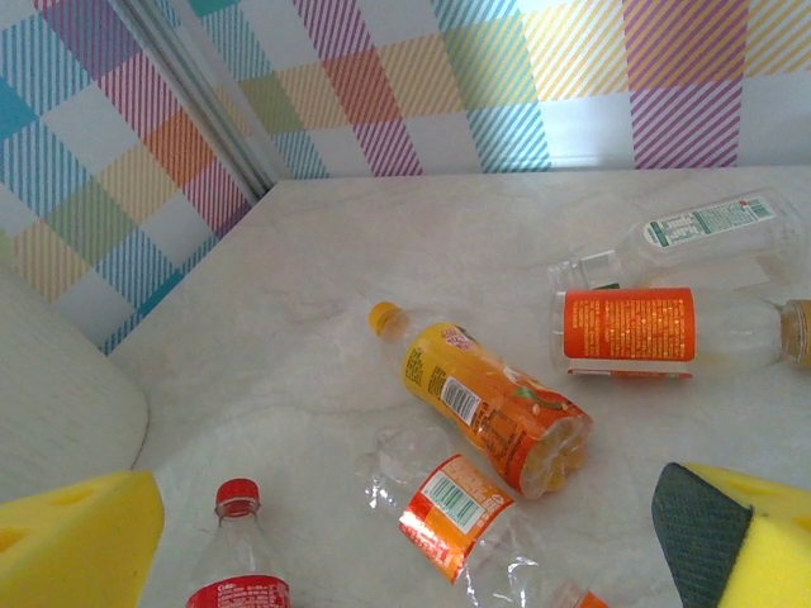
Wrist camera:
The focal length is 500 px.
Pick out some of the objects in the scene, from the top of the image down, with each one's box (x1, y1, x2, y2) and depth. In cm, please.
- clear plastic bottle: [549, 189, 807, 291], 32.4 cm
- white cylindrical container: [0, 260, 148, 503], 42.4 cm
- bottle with orange label: [550, 288, 811, 377], 29.9 cm
- bottle with orange label: [369, 303, 592, 499], 27.7 cm
- clear plastic bottle: [357, 426, 607, 608], 25.6 cm
- clear plastic bottle: [186, 479, 290, 608], 32.0 cm

